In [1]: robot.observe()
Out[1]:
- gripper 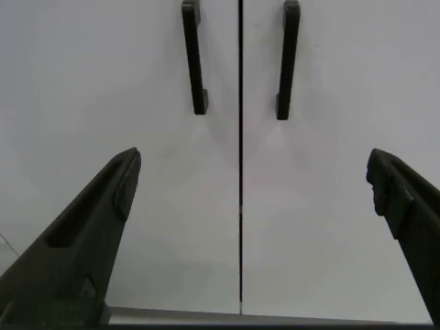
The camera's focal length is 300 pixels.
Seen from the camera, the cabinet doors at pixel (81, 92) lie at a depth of 12.6 in.
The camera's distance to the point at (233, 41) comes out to 10.2 in.
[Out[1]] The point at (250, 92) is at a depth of 11.2 in.
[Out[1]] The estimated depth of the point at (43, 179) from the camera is 16.4 in.
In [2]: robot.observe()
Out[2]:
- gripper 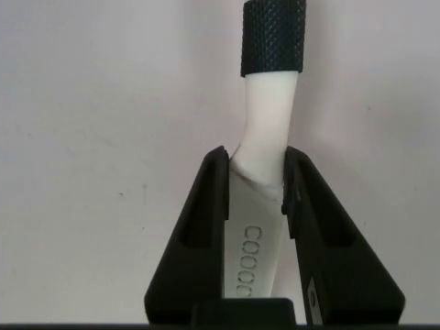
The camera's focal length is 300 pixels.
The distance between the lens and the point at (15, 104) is 6.1 in.
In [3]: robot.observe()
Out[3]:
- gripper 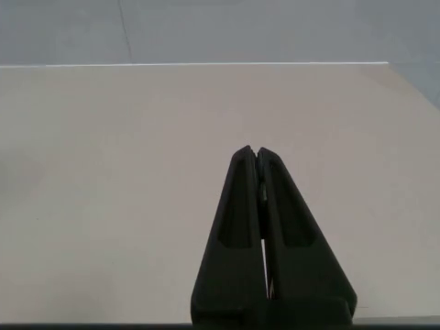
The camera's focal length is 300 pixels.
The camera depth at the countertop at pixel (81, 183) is 15.6 in.
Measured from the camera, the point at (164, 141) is 17.7 in away.
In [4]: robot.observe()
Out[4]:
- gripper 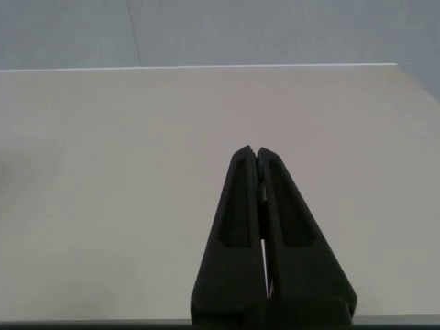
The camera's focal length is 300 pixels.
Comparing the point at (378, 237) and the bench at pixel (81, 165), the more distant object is the bench at pixel (81, 165).
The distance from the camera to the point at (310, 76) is 23.0 in.
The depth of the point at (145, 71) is 24.1 in.
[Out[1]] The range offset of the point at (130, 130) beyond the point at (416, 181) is 9.8 in.
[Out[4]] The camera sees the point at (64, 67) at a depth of 26.0 in.
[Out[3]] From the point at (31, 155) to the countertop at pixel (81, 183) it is 4.1 in.
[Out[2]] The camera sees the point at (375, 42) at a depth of 5.5 in.
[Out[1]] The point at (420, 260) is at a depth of 3.4 in.
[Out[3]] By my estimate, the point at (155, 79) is 22.5 in from the camera.
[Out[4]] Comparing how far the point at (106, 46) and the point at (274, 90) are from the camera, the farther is the point at (106, 46).
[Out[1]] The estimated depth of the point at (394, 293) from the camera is 17.7 in.
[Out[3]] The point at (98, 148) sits 17.4 in from the camera.
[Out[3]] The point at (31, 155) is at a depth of 17.2 in.
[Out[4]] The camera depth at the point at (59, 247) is 13.2 in.
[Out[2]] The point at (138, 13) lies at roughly 5.8 in from the camera.
